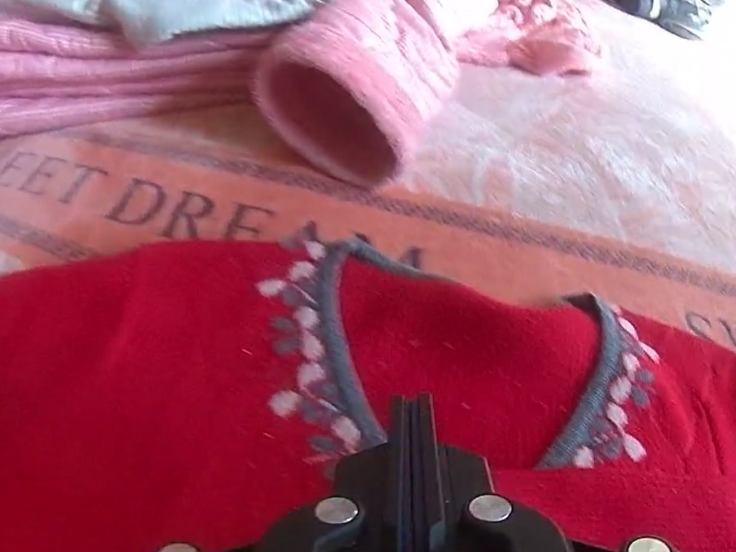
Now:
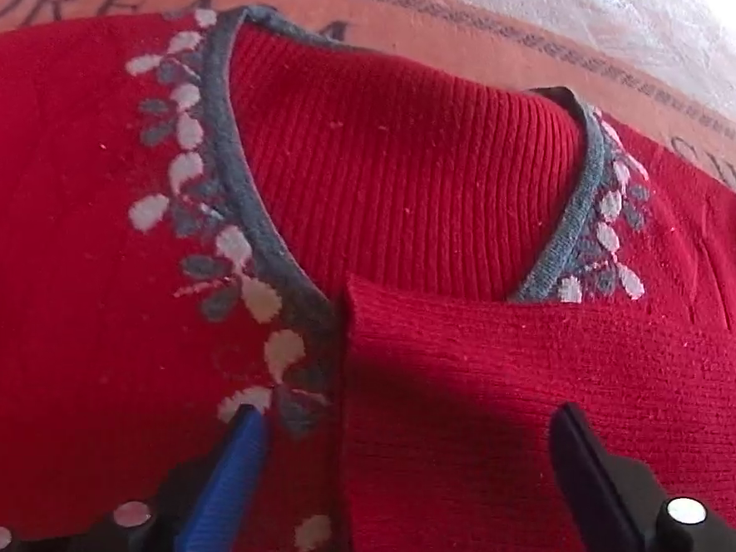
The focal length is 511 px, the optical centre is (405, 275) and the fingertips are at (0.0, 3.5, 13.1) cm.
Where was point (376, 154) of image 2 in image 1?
[443, 364]
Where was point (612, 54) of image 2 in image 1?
[639, 243]
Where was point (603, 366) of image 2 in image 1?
[603, 511]
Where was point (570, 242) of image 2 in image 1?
[584, 421]
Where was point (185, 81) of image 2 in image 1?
[304, 304]
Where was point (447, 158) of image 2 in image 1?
[494, 366]
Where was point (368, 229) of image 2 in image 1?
[438, 419]
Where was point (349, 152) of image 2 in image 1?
[424, 363]
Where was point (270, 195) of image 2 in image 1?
[370, 395]
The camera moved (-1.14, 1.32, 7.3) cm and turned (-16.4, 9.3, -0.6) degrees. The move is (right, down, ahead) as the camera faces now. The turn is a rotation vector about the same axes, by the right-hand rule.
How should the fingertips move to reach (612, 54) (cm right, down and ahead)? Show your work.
In image 1: (639, 243)
Lens distortion: too large to triangulate
Depth ≈ 26.8 cm
Right of the camera ≈ 12.4 cm
Down from the camera ≈ -13.3 cm
Offset = (right, down, depth) - fingertips = (12.4, -13.3, 26.8) - (0.0, 3.5, 13.1) = (12.4, -16.8, 13.7) cm
Is that point where the fingertips would close? no
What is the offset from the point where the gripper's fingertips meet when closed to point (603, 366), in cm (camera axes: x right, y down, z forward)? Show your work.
In image 1: (603, 511)
Lens distortion: too large to triangulate
Depth ≈ 14.9 cm
Right of the camera ≈ 6.1 cm
Down from the camera ≈ 2.8 cm
Offset = (right, down, depth) - fingertips = (6.1, 2.8, 14.9) - (0.0, 3.5, 13.1) = (6.1, -0.7, 1.8) cm
Is that point where the fingertips would close? no
